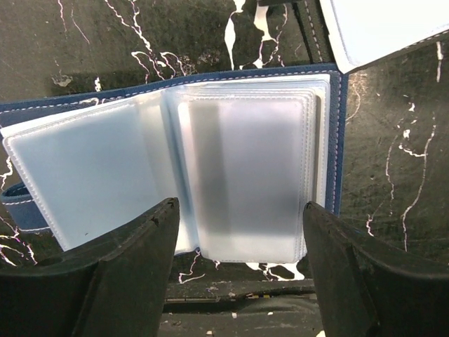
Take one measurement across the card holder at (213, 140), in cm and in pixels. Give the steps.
Actual size ≈ 14.0 cm
Opposite edges: (24, 183), (338, 161)
Size in the image = √((338 − 24)² + (183 − 161)²) = 315 px
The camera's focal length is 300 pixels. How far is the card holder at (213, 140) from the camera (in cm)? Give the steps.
Depth = focal length × actual size ÷ size in the image = 300 × 14.0 ÷ 315 = 13.3 cm
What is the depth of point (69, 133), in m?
0.120
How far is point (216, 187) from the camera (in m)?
0.149
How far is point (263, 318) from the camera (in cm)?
23.1
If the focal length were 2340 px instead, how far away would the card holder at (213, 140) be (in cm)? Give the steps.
Depth = focal length × actual size ÷ size in the image = 2340 × 14.0 ÷ 315 = 104.0 cm
